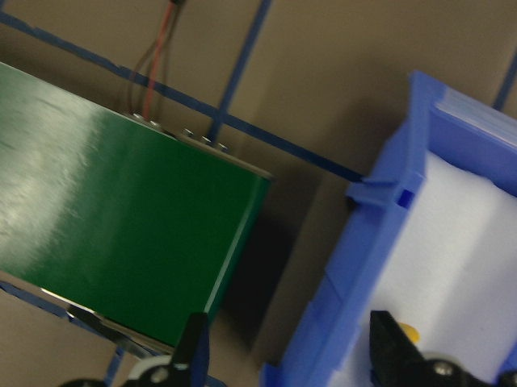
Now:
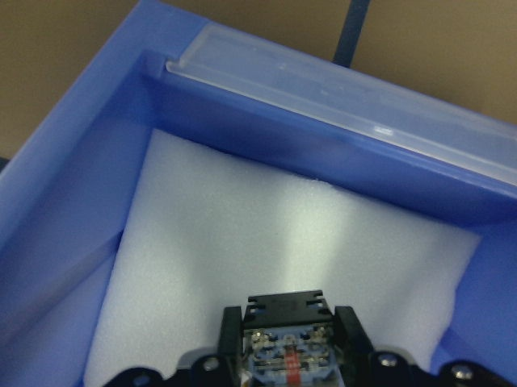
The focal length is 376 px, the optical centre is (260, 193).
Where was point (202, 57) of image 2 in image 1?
[452, 103]
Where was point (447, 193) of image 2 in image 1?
out of view
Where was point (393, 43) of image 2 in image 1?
out of view
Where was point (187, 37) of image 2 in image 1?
[443, 92]
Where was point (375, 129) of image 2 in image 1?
out of view
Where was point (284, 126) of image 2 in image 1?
[486, 141]
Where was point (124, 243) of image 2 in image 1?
hidden
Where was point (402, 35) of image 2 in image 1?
out of view
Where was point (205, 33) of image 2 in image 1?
[449, 91]
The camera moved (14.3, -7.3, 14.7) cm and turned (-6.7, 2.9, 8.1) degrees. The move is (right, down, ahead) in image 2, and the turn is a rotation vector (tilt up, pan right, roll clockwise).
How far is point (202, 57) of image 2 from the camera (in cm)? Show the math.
In image 1: (452, 103)
Lens distortion: small
Without the rotation = (452, 103) rotated by (6.7, -2.9, -8.1) degrees = (418, 32)
Parallax in x = 418 - 202 = 216 px
Pixels from centre = 418 - 260 = 158 px
Depth = (focal length · move right - pixels from centre · move ahead) / parallax = (376 · 14.3 - 158 · 14.7) / 216 = (5376.8 - 2322.6) / 216 = 3054.2 / 216 = 14.1 cm
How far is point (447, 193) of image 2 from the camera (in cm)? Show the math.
In image 1: out of view, so can't triangulate
Depth ≈ 16.8 cm
